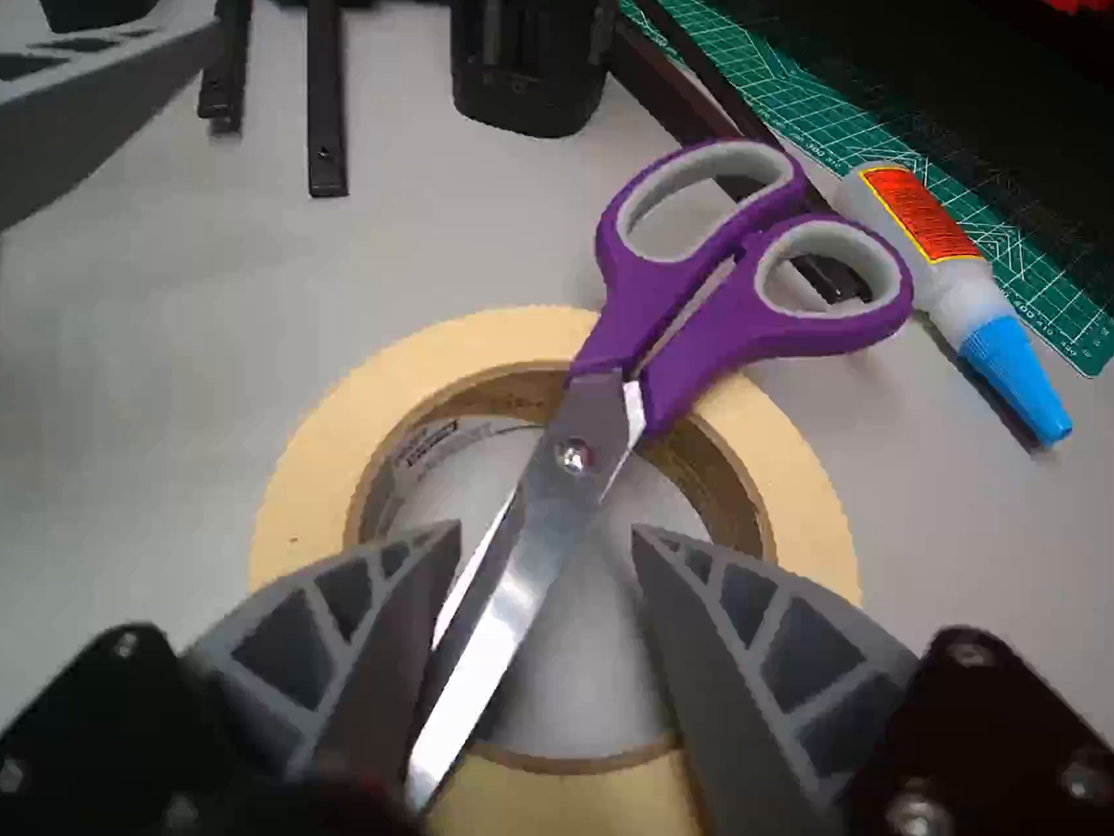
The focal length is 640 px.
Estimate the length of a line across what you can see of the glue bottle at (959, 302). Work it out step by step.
Physical size ≈ 2.5 cm
Endpoints: (931, 325), (994, 275)
Size in the image = √((994 − 931)² + (325 − 275)²) = 80 px
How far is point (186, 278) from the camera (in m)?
0.182
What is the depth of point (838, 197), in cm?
21.7
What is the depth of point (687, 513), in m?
0.148
